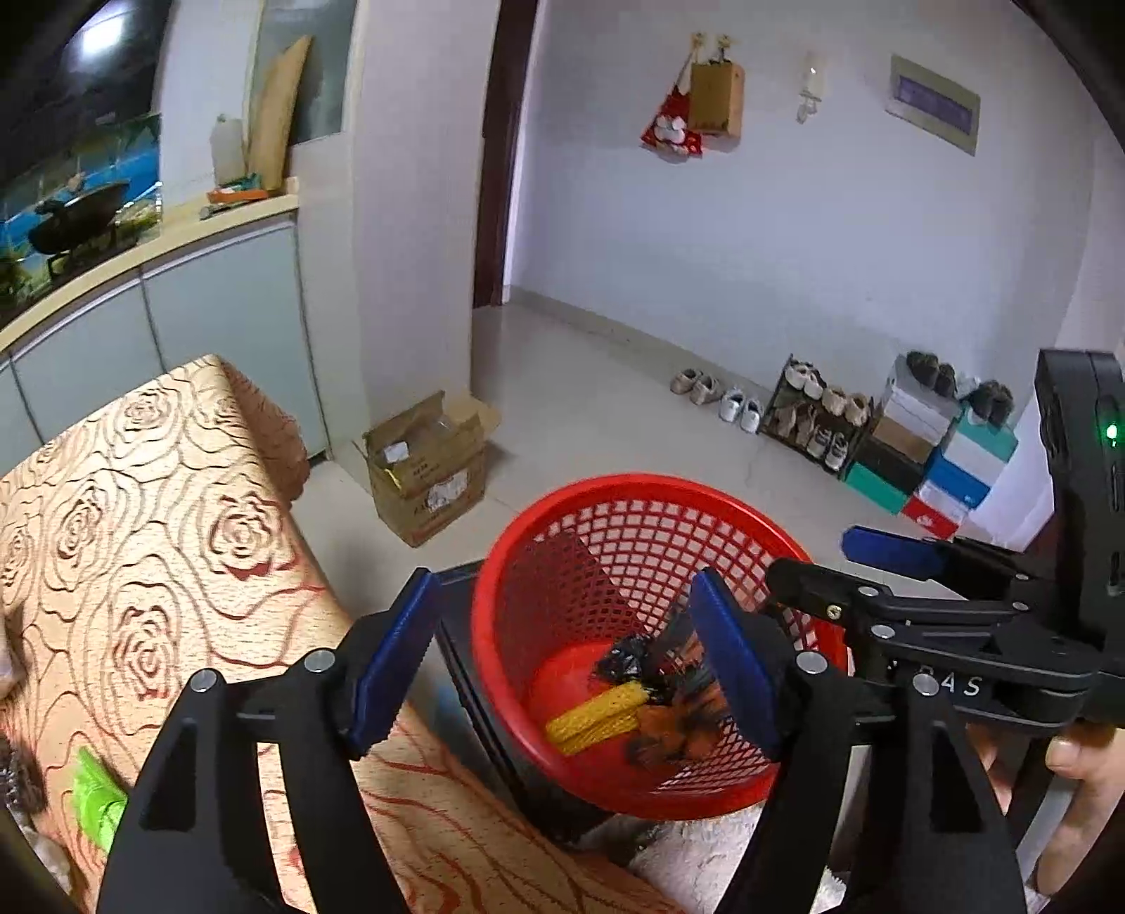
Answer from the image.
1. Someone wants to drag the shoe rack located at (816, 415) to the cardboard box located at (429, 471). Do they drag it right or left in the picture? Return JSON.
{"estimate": "left"}
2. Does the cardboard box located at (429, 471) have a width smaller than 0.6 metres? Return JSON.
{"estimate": true}
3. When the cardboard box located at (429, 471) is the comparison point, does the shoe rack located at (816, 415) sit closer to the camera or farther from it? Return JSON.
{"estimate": "farther"}
